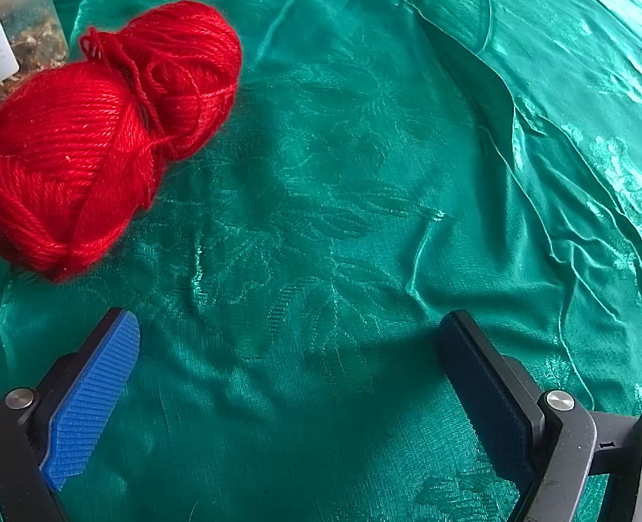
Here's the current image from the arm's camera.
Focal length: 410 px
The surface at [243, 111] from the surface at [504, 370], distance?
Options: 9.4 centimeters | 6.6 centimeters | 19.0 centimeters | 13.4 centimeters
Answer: 13.4 centimeters
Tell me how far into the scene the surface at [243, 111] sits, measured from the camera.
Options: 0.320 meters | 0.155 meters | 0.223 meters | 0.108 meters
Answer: 0.155 meters
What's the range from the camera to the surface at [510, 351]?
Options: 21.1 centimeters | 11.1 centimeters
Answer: 11.1 centimeters
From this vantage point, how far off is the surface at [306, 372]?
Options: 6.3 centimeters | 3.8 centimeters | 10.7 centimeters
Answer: 10.7 centimeters
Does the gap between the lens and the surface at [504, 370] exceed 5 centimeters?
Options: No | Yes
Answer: Yes
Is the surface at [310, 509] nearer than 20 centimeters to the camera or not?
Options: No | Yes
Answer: Yes
